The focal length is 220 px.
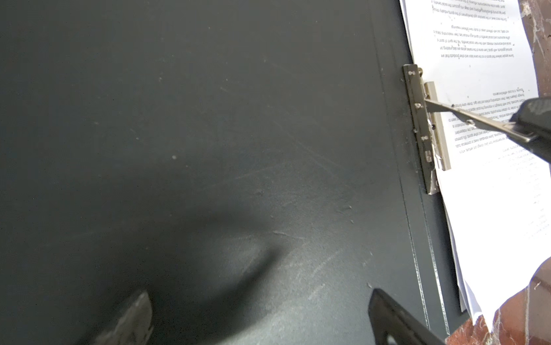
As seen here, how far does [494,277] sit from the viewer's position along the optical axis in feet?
0.733

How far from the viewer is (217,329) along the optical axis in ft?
0.343

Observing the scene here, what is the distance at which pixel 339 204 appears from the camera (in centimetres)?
14.5

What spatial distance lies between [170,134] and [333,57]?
0.379 ft

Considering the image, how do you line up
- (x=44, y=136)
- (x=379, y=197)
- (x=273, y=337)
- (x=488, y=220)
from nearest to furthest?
(x=44, y=136)
(x=273, y=337)
(x=379, y=197)
(x=488, y=220)

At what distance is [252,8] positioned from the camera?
127 mm

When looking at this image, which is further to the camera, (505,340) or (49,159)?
(505,340)

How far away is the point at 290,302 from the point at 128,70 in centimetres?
13.6

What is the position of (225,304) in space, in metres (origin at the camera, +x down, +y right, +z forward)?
(0.061, -0.025, 0.107)

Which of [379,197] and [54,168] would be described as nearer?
[54,168]

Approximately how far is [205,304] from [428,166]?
0.188 m

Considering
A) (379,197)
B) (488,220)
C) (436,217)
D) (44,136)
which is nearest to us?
(44,136)

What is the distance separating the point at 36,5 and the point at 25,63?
23mm

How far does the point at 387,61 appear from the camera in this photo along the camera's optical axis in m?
0.178

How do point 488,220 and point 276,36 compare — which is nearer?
point 276,36

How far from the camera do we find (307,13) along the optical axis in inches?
5.73

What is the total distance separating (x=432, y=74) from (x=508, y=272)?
20.0cm

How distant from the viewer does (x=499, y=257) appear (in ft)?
0.757

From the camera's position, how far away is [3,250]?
0.072 meters

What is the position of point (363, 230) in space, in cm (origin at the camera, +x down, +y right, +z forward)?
(3.6, 5.8, 15.3)

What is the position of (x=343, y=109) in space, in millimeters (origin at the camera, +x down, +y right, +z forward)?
(-39, 45, 153)

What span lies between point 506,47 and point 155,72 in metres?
0.364

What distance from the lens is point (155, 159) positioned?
98mm
